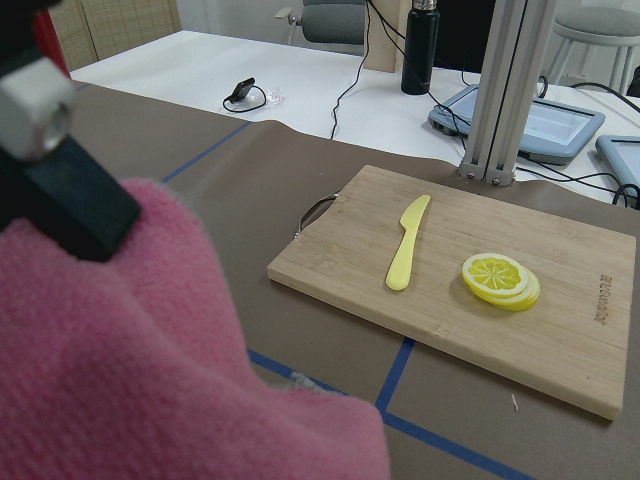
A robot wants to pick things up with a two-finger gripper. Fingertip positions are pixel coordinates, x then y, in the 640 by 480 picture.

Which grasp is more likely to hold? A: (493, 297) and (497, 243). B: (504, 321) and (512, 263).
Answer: B

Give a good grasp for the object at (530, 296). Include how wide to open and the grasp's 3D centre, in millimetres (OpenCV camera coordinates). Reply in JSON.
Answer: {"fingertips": [[451, 273], [548, 303]], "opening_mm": 90, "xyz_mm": [168, 47, 441]}

